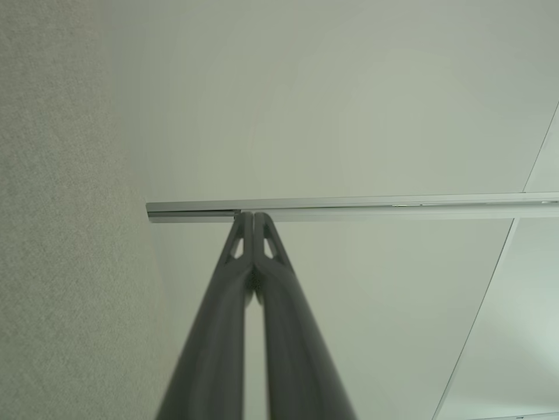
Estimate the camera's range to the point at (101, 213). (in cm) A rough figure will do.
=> 28 centimeters
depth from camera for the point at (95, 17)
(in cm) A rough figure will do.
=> 28 centimeters
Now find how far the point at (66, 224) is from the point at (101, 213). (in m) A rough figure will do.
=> 0.05 meters
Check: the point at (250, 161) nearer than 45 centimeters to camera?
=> no
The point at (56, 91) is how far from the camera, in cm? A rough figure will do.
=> 21 centimeters
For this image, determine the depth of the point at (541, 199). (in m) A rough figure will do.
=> 0.77 meters
